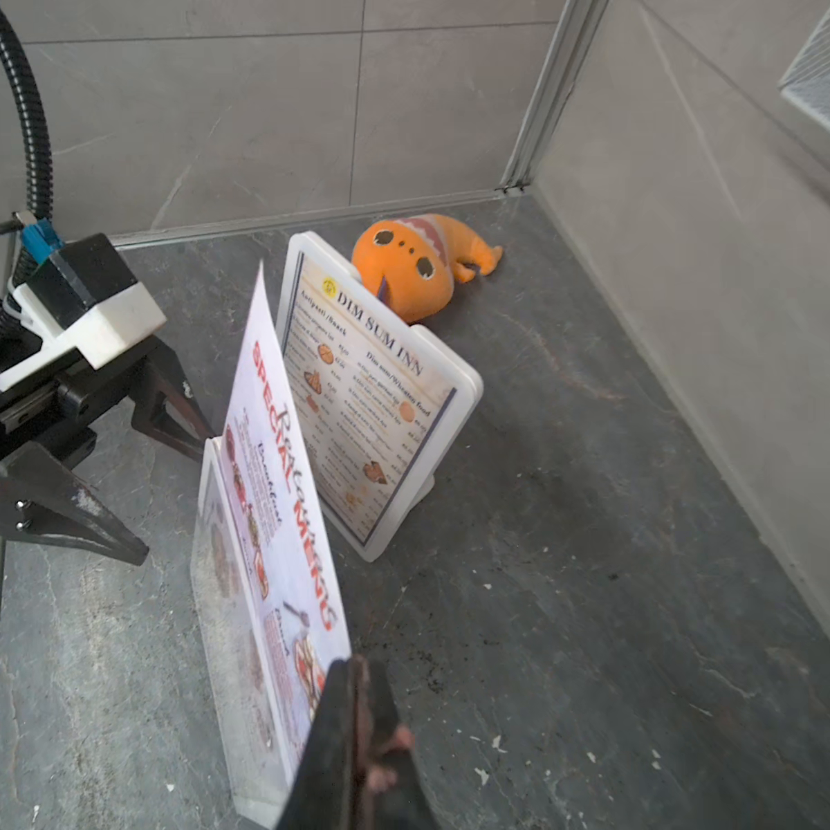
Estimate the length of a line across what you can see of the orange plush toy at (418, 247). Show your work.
True span ≈ 9.6 cm
Edge pixels: (398, 219), (452, 293)
Span in the image = √((452 - 398)² + (293 - 219)²) = 92 px
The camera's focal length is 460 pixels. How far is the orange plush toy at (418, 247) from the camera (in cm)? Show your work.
Depth = focal length × true span / span in the image = 460 × 9.6 / 92 = 48.0 cm
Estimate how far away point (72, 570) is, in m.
0.40
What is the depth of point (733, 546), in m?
0.46
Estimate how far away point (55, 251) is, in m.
0.20
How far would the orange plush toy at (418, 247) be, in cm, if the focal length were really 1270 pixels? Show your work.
Depth = focal length × true span / span in the image = 1270 × 9.6 / 92 = 132.5 cm
